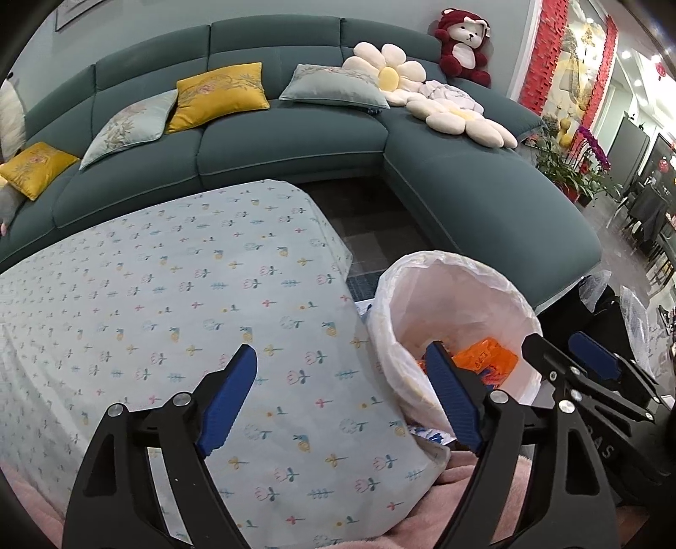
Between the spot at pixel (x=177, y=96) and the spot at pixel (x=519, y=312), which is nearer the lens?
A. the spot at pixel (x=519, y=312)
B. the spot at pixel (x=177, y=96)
A. the spot at pixel (x=519, y=312)
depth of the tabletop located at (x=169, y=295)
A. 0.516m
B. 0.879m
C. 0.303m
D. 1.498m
C. 0.303m
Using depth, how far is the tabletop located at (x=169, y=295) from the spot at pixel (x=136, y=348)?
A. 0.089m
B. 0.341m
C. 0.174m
A. 0.089m
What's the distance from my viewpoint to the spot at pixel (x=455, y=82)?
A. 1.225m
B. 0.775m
A. 1.225m
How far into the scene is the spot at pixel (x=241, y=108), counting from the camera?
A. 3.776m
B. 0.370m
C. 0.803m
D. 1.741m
C. 0.803m
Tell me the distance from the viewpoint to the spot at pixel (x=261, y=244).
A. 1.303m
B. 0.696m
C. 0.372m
C. 0.372m
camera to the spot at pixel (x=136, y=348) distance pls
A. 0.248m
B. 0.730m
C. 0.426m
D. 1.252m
A. 0.248m
